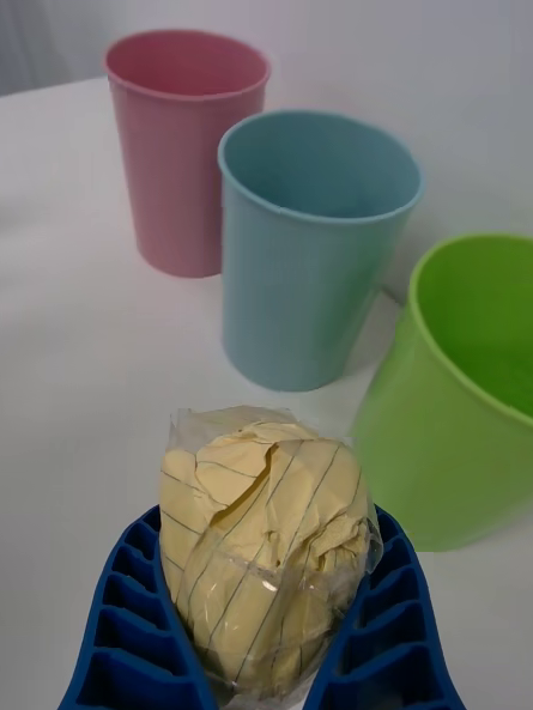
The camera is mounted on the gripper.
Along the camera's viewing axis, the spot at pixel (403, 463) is 34.6 cm out.
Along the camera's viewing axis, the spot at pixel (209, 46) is 47.4 cm out.
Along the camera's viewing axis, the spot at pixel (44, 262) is 56.2 cm out.
